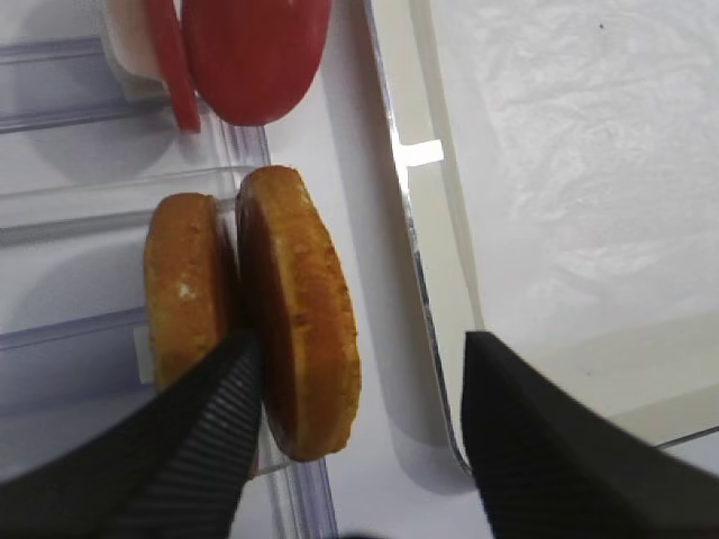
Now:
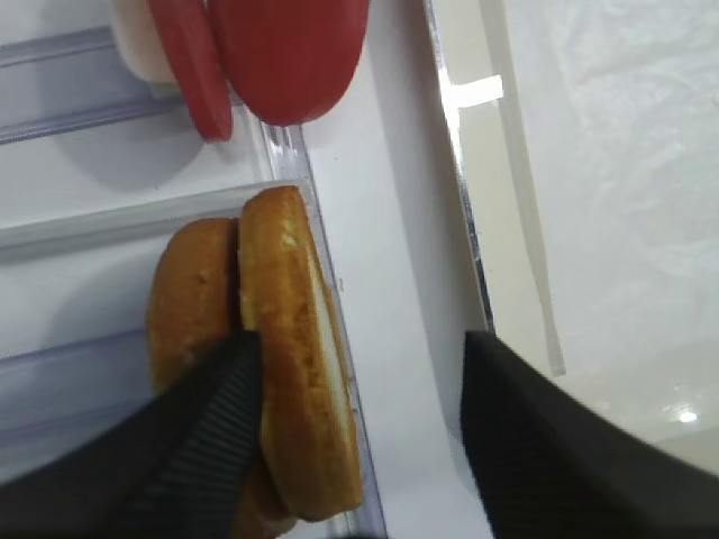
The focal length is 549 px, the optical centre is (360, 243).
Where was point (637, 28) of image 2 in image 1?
[544, 69]
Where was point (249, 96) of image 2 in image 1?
[218, 99]
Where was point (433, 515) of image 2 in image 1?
[374, 499]
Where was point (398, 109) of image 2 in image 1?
[346, 124]
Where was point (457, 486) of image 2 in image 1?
[397, 470]
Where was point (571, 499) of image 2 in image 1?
on the gripper
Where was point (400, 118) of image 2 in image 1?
[348, 132]
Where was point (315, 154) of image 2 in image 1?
[273, 157]
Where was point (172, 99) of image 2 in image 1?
[144, 102]
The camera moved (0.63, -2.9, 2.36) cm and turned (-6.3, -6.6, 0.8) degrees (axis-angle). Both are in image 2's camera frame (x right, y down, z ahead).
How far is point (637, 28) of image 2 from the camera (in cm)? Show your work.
In image 1: (544, 69)
Lens distortion: small
With the camera's turn undone = (544, 69) rotated by (6.3, 6.6, -0.8) degrees = (624, -14)
Shift in y = -14 - 28 = -42 px
Pixels from centre = -14 - 243 = -257 px
Depth = (focal length * move down - pixels from centre * move ahead) / shift = (549 * (-2.9) - (-257) * 2.36) / (-42) = (-1592.1 - (-606.52)) / (-42) = -985.58 / (-42) = 23.5 cm
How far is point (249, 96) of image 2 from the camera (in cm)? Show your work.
In image 1: (218, 99)
Lens distortion: small
With the camera's turn undone = (218, 99) rotated by (6.3, 6.6, -0.8) degrees = (278, 38)
Shift in y = 38 - 96 = -58 px
Pixels from centre = 38 - 243 = -205 px
Depth = (focal length * move down - pixels from centre * move ahead) / shift = (549 * (-2.9) - (-205) * 2.36) / (-58) = (-1592.1 - (-483.8)) / (-58) = -1108.3 / (-58) = 19.1 cm
